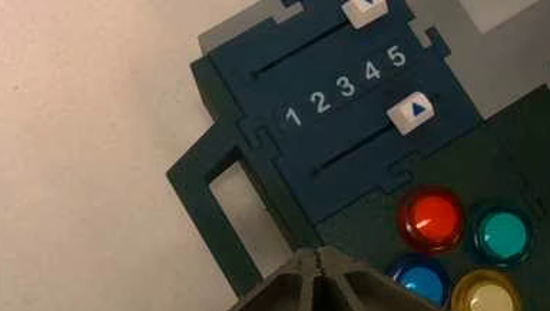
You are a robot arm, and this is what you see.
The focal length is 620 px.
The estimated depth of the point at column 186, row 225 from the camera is 37.8 cm.
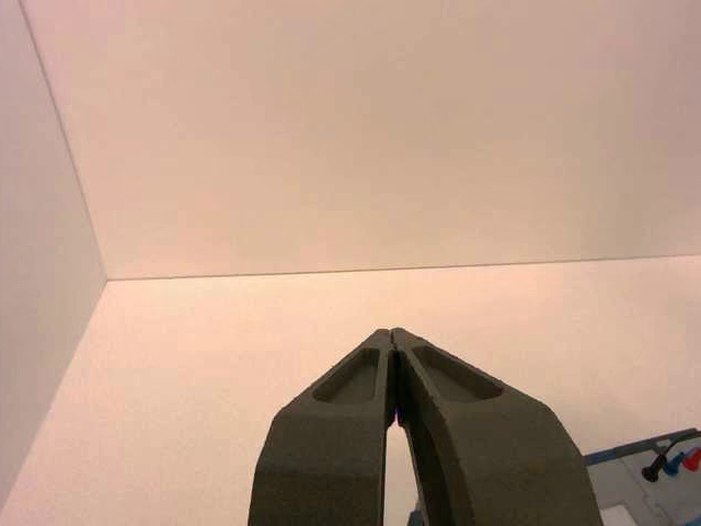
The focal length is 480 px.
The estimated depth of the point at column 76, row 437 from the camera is 52.0 cm.
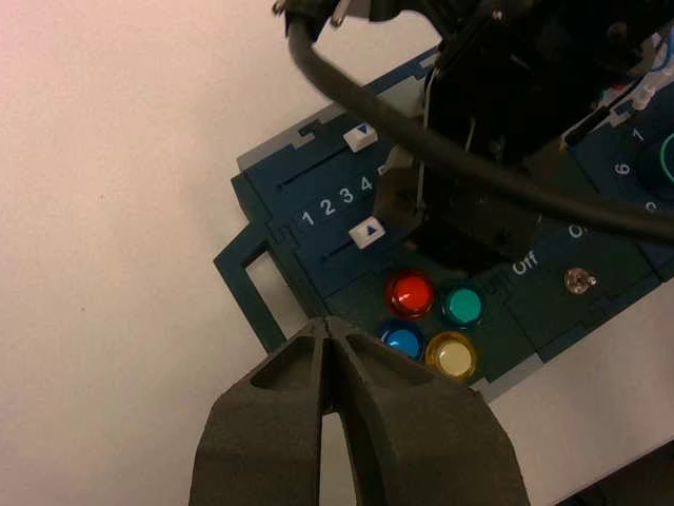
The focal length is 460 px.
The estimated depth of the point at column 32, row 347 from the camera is 34.5 cm.
